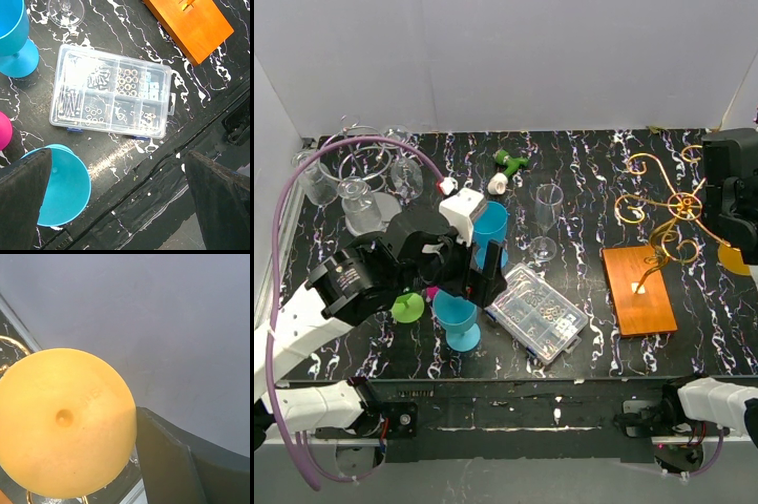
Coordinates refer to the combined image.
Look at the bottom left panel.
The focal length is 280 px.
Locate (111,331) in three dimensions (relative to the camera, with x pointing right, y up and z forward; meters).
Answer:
(-0.020, 0.066, 0.391)

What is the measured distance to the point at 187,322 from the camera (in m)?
0.300

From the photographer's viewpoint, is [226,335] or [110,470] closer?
[110,470]

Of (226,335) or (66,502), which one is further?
(66,502)

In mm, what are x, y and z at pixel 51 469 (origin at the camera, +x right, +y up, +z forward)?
(-34, -42, 126)

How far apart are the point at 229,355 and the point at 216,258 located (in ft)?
0.305

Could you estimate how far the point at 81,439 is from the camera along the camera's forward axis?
132 mm

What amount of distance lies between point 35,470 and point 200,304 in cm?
22.2

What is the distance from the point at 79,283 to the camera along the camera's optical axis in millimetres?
378

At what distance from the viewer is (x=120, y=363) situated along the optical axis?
426 millimetres

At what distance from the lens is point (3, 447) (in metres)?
0.121

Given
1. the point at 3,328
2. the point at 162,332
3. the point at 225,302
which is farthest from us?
the point at 3,328

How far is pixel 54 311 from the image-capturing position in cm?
46.6

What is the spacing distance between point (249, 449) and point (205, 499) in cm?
31.4

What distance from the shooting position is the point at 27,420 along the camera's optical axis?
12.6cm

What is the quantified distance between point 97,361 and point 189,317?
0.581 feet

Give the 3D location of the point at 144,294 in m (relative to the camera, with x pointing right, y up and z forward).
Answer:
(0.020, 0.092, 0.312)

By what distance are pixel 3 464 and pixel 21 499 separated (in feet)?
1.257

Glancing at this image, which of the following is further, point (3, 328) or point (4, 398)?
point (3, 328)

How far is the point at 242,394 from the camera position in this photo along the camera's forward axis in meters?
0.317

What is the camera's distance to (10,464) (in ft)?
0.397

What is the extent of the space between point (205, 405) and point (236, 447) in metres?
0.067

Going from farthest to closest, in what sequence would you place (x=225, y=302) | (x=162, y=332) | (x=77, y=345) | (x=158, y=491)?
(x=77, y=345), (x=162, y=332), (x=225, y=302), (x=158, y=491)
